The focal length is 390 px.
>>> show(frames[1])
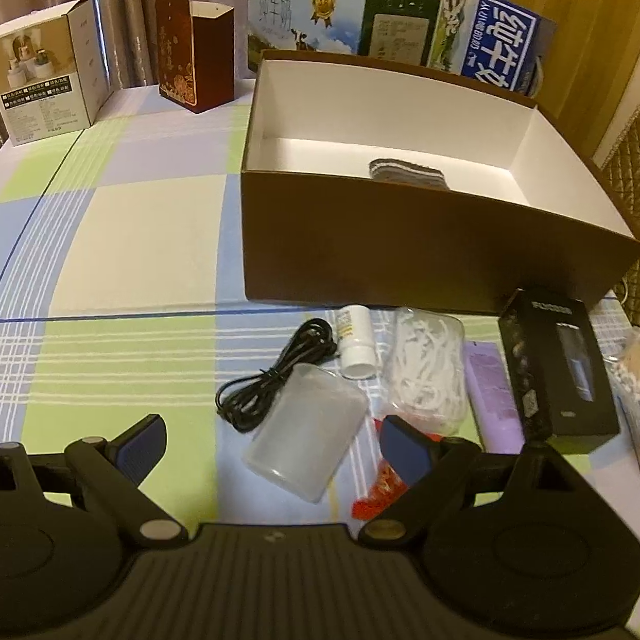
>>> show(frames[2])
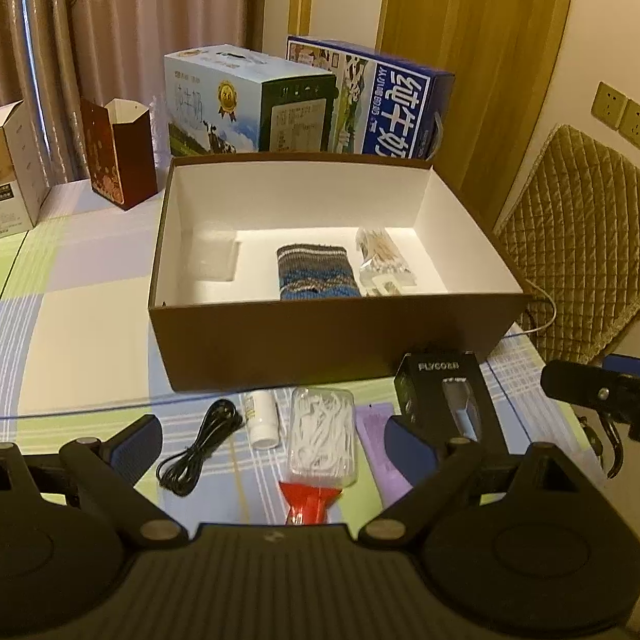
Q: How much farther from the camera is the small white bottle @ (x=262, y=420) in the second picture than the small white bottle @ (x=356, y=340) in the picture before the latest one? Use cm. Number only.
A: 6.3
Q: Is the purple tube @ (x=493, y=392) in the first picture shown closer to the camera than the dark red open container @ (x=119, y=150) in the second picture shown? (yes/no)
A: yes
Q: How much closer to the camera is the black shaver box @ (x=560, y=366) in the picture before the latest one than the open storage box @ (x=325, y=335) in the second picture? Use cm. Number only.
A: 8.4
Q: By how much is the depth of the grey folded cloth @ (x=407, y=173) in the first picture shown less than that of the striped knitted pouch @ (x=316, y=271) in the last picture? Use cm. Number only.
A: 7.1
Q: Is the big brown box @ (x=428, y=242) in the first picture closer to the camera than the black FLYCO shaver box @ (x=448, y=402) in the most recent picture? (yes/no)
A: yes
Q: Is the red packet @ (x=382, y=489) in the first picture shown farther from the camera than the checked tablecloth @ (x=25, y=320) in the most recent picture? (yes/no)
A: no
